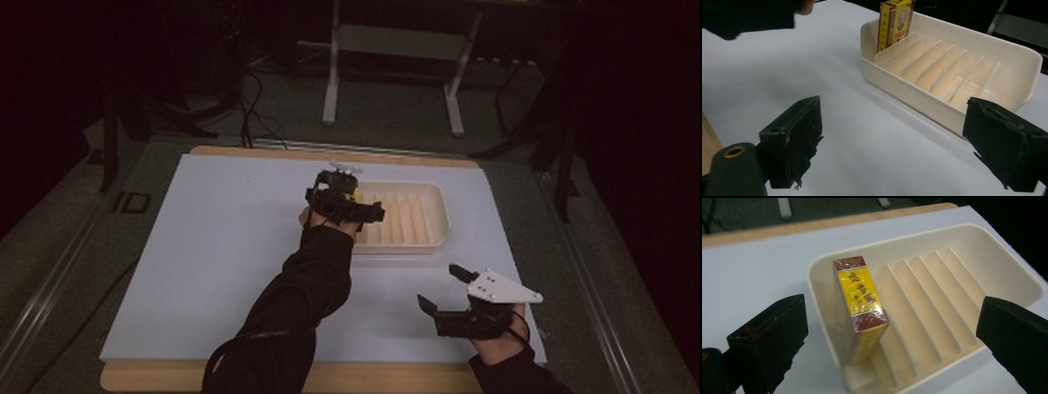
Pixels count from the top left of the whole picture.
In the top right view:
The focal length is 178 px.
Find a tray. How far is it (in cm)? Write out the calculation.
Location: (914, 92)
Opposite edges: (860, 50), (1026, 102)
Size in pixels = √((1026 − 860)² + (102 − 50)²) = 174 px
Actual size ≈ 23.1 cm
Distance = focal length × actual size / size in pixels = 178 × 23.1 / 174 = 23.6 cm
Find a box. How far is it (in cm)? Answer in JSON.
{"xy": [895, 22], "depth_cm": 27.8}
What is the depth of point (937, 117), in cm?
24.9
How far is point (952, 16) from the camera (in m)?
1.69
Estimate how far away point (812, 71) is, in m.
0.34
